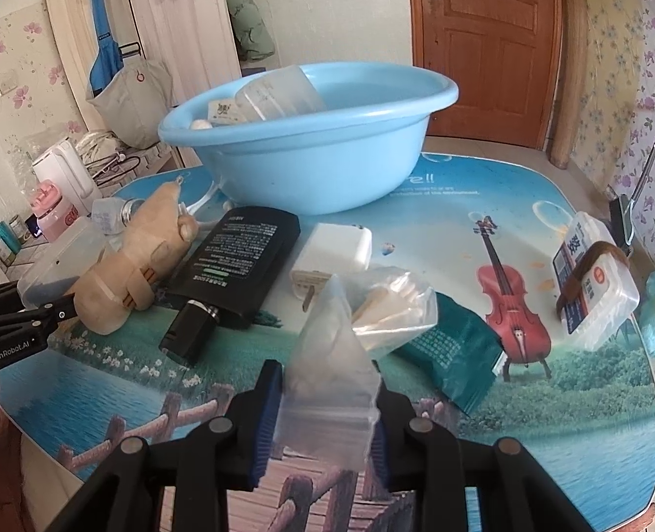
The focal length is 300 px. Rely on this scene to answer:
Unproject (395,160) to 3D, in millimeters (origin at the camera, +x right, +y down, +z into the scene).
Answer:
(48, -74, 199)

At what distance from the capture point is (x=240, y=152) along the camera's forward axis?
0.546 ft

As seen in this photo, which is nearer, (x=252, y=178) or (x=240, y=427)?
(x=240, y=427)

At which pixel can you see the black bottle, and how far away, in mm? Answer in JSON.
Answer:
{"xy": [236, 263], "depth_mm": 172}

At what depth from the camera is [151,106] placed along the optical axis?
2.435 feet

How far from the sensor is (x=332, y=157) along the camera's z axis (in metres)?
0.17

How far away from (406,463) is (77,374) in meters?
0.22

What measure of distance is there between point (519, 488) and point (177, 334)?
6.20 inches

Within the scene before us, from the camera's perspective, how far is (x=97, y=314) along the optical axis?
0.485 feet

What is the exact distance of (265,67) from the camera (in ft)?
3.82

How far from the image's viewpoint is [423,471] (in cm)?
5.7

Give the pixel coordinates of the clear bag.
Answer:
(349, 346)

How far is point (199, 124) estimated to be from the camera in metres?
0.19

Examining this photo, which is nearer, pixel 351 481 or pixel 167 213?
pixel 351 481

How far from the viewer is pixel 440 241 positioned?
202 millimetres

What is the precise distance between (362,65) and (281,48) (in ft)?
4.38

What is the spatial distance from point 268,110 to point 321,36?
1.46 m

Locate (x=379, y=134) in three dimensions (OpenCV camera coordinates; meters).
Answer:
(0.031, -0.080, 0.168)

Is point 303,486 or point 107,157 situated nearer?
point 303,486
